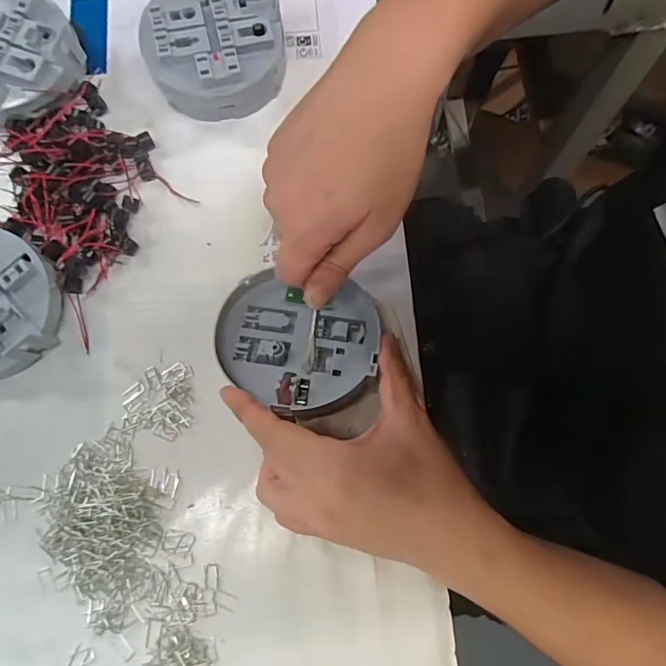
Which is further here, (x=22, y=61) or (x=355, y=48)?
(x=22, y=61)

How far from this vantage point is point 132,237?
1.164 ft

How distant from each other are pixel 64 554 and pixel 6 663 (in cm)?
7.2

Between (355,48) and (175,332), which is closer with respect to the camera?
(355,48)

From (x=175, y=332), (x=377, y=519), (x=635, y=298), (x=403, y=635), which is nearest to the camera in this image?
(x=377, y=519)

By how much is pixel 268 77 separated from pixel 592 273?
0.291 m

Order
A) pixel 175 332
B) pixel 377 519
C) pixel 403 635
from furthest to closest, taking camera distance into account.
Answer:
pixel 175 332
pixel 403 635
pixel 377 519

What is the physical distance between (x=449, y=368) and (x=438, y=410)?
38mm

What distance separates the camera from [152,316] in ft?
1.101

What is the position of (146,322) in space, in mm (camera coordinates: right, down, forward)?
(-132, -6, 334)

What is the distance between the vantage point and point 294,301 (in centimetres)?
32.0

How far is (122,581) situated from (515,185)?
106.2 cm

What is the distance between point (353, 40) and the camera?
0.250m

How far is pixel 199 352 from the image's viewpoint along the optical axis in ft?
1.074

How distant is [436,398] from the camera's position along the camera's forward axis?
404 mm

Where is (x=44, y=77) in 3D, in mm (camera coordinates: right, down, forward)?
(-209, -183, 359)

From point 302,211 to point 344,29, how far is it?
0.293 m

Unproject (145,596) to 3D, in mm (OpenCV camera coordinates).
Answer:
(-117, 164, 277)

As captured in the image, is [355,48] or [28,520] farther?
[28,520]

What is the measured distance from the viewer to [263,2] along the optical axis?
0.376m

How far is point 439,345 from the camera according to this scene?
0.414 m

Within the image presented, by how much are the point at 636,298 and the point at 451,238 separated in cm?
16.6

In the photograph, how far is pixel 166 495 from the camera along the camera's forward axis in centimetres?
29.8
